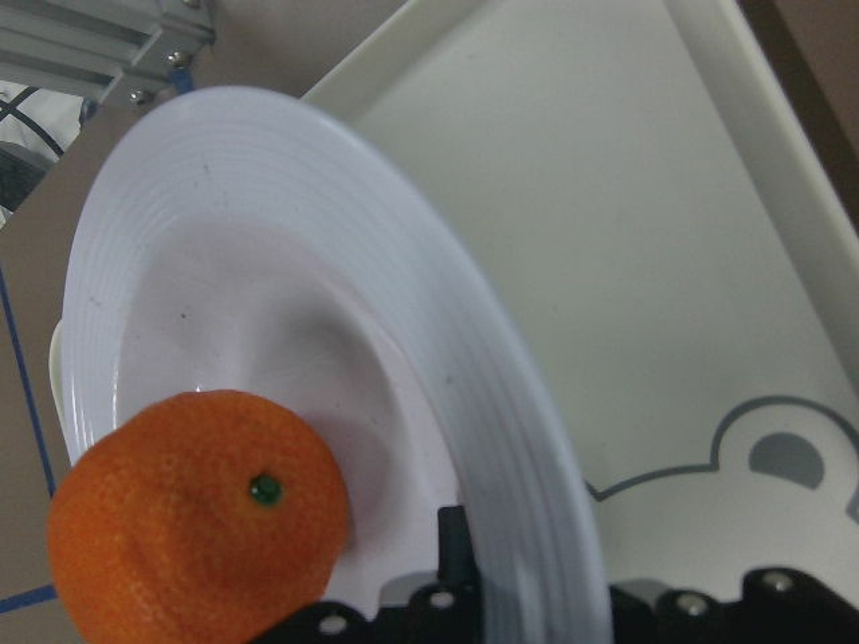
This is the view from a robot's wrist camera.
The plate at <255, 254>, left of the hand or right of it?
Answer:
left
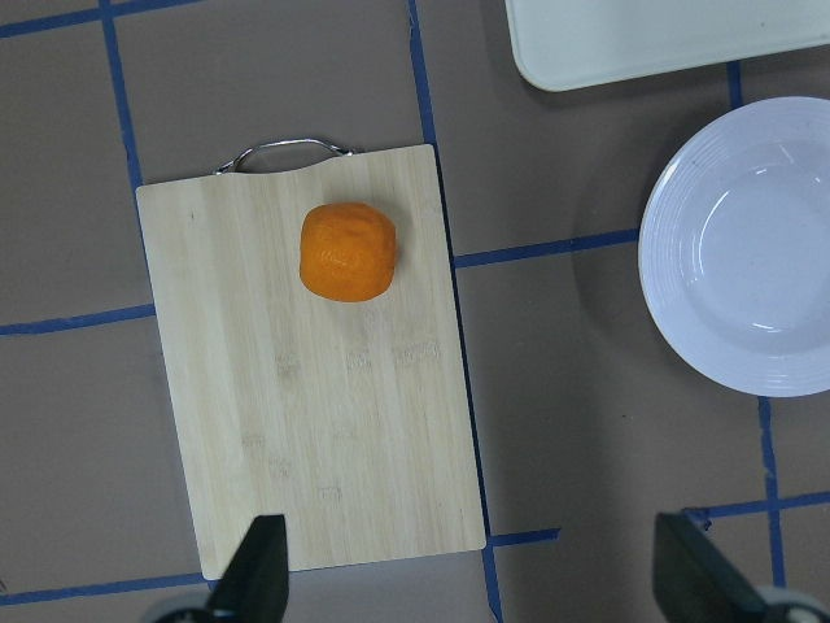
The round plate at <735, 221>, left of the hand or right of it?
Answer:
right
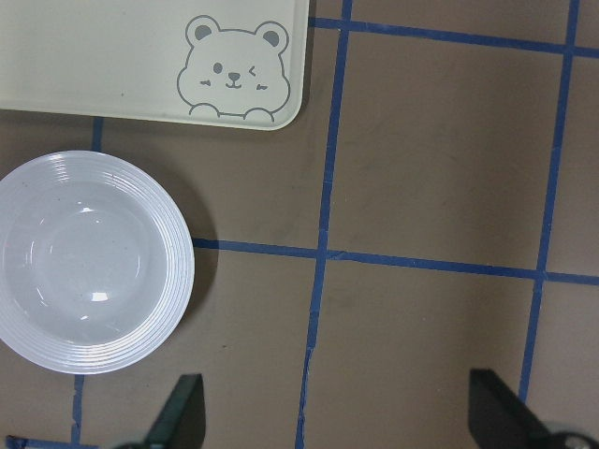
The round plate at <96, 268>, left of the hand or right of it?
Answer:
left
